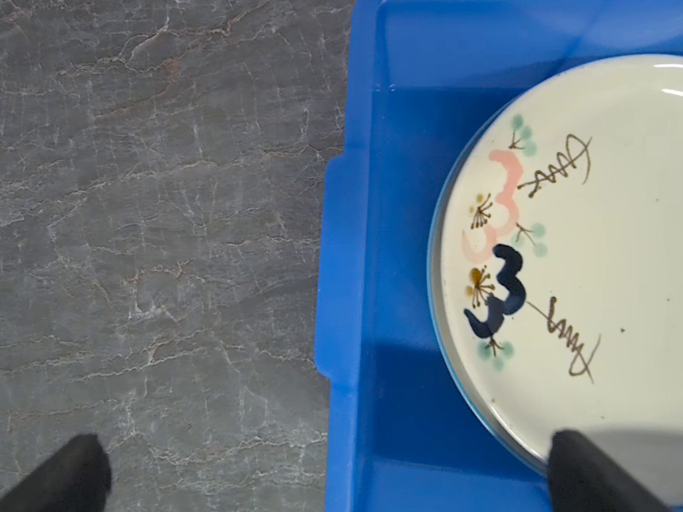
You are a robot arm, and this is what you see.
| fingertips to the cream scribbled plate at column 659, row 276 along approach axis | 12.6cm |
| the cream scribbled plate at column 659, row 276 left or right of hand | right |
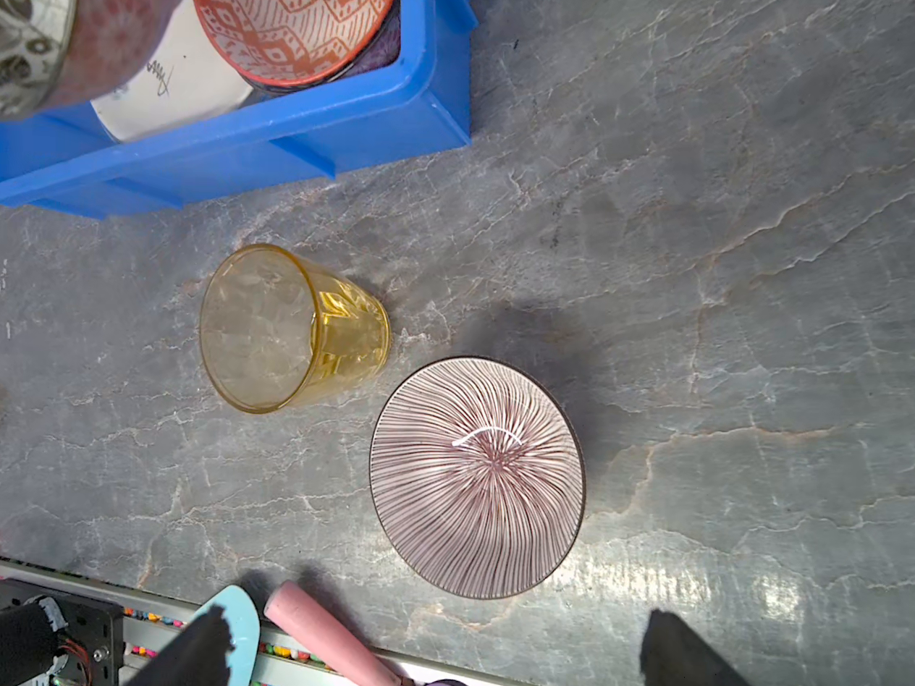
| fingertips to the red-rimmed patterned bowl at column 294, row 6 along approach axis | 28.5cm |
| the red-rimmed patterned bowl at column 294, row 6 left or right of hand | left |
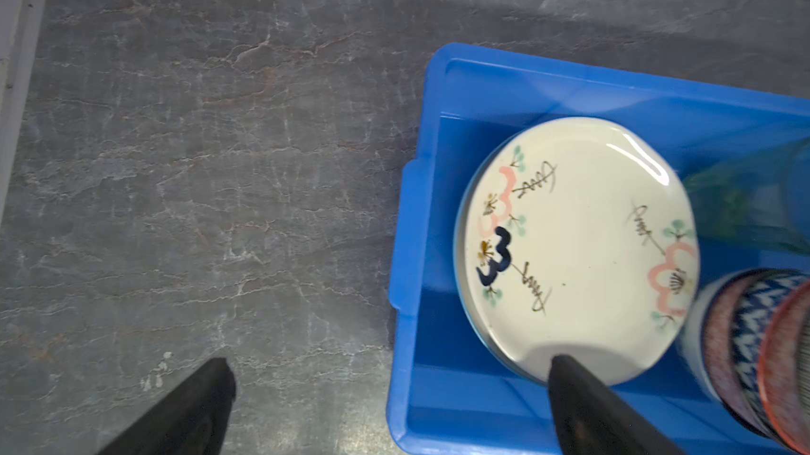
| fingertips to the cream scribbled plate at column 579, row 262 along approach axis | 15.5cm |
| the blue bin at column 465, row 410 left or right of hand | right |
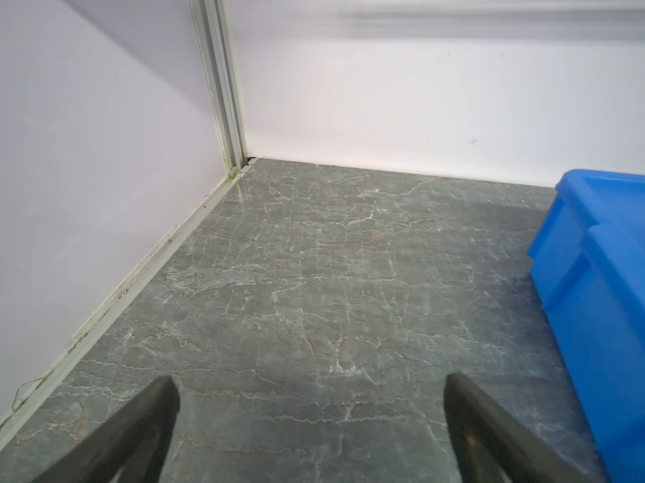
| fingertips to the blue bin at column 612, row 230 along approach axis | 8.8cm |
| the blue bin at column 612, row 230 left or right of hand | right |
